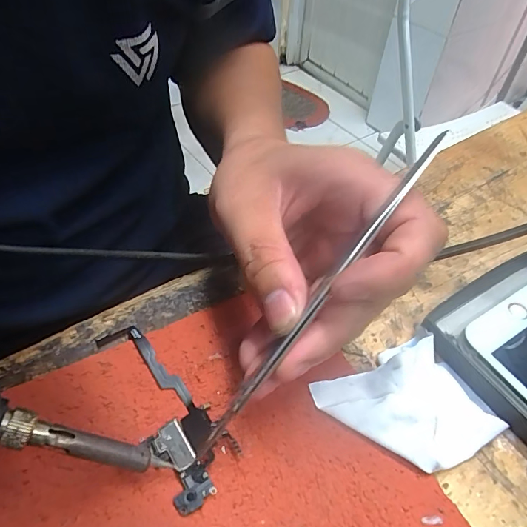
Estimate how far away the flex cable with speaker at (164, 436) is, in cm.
18.9
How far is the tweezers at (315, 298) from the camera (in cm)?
16.2
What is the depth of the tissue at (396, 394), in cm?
18.7
